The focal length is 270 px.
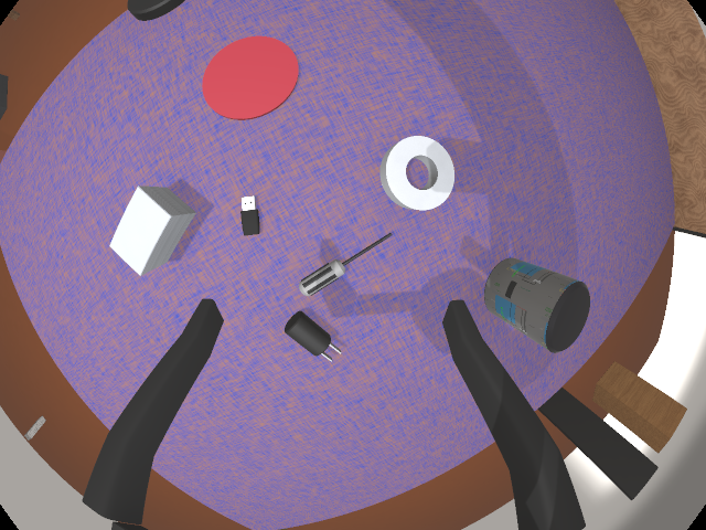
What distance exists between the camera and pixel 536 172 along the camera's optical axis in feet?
0.869

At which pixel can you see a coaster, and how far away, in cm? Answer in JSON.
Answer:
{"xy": [250, 77], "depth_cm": 18.8}

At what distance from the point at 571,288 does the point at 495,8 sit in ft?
1.223

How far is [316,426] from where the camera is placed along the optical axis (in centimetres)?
29.2

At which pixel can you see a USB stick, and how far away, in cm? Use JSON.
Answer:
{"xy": [249, 216], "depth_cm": 21.6}

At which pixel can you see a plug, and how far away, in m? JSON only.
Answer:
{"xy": [309, 335], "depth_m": 0.232}

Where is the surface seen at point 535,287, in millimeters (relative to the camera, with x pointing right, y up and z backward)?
(174, -22, -210)

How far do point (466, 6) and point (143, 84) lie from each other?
385 mm

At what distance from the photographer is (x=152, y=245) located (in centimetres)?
16.4

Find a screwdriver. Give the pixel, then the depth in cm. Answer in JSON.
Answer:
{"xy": [330, 272], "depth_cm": 23.2}

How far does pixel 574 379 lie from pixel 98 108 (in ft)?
9.544

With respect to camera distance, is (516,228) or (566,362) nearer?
(516,228)

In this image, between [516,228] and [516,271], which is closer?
[516,271]

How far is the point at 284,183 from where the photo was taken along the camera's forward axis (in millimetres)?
222

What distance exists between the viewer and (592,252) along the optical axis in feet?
1.051

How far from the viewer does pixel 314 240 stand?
0.239 metres

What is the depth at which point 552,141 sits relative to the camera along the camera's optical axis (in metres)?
0.260

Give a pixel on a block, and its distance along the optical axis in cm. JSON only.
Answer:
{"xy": [151, 228], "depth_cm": 16.1}

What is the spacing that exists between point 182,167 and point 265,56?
0.424ft

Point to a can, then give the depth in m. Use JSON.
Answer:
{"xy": [538, 303], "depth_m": 0.199}

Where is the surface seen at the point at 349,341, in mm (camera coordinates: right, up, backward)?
(-4, -80, -269)

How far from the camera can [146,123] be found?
0.179 m

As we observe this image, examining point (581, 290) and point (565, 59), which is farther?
point (565, 59)
